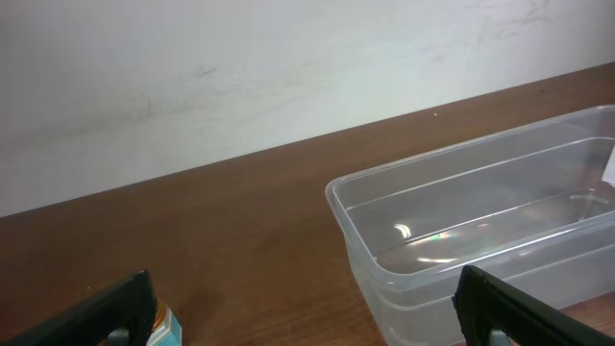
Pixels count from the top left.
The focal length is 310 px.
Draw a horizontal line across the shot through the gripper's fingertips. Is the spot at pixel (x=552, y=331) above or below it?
In the shot, the spot at pixel (x=552, y=331) is below the gripper's fingertips.
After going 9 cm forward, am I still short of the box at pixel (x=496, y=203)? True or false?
true
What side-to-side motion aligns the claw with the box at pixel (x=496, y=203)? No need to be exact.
21 cm right, roughly.
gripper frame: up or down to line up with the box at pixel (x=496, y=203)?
It's down in the gripper's frame.
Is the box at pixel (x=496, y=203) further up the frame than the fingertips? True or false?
True.
